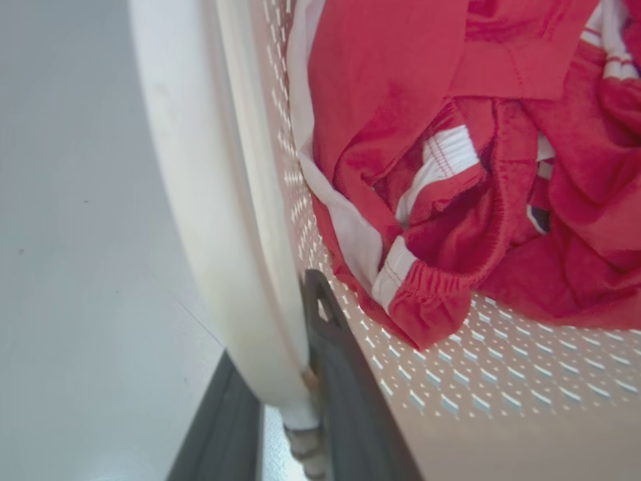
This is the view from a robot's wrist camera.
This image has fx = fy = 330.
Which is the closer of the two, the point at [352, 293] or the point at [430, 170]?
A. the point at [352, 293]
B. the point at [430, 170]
B.
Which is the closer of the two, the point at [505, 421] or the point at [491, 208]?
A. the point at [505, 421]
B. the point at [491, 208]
A.
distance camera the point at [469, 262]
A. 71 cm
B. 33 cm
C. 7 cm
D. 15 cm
D.
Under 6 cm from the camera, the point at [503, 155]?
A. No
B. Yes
A.
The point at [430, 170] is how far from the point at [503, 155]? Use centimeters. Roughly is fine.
3 cm
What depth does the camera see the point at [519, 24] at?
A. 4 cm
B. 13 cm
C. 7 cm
B.
